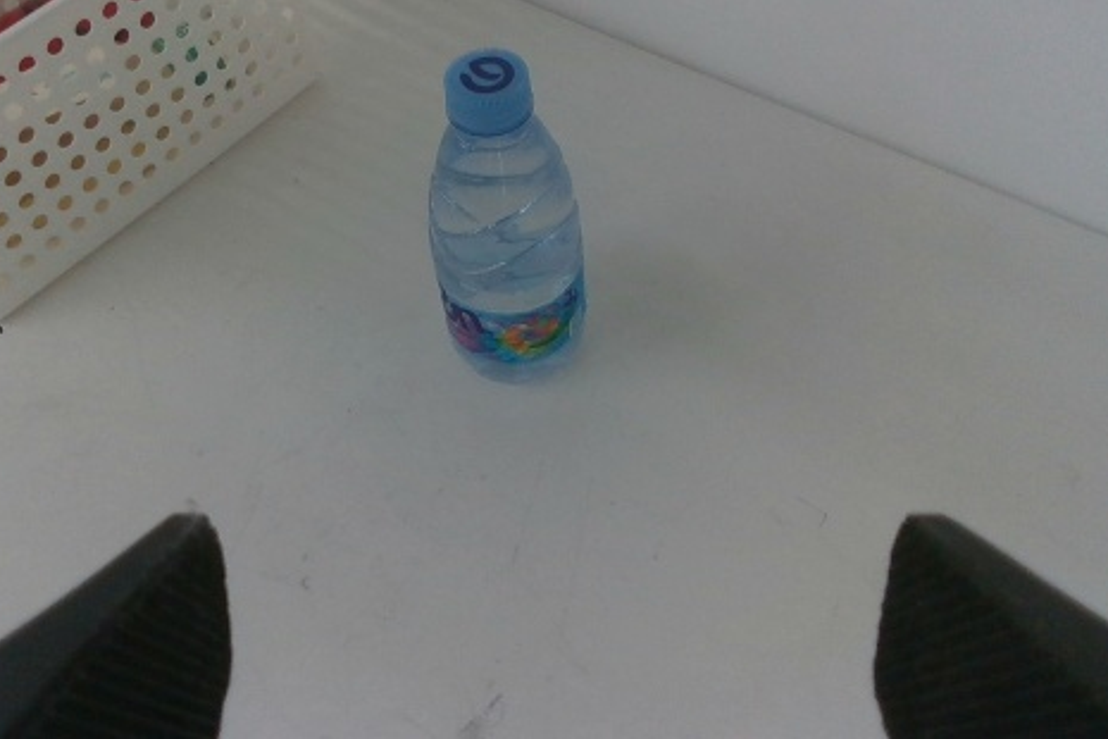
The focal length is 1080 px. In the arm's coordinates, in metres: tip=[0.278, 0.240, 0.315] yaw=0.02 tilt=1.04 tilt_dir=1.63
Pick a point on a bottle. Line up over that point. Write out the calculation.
Bottle: pixel (511, 227)
Spot straight below the gripper: below the picture
Gap right in the picture ≈ -0.014 m
Gap up in the picture ≈ 0.238 m
Picture right, in the arm's axes = (cos(yaw), sin(yaw)) = (cos(0.02), sin(0.02)) = (1.000, 0.020)
Picture up, in the arm's axes = (-sin(yaw), cos(yaw)) = (-0.020, 1.000)
Move = gap right · picture right + gap up · picture up = -0.014 · (1.000, 0.020) + 0.238 · (-0.020, 1.000) = (-0.019, 0.238) m
Target = tip + move = (0.278, 0.240) + (-0.019, 0.238) = (0.259, 0.478) m
Length of the move = √((-0.019)² + 0.238²) = 0.239 m
Lined up before the move (within 0.02 m)? 0.239 ≥ 0.02, so no
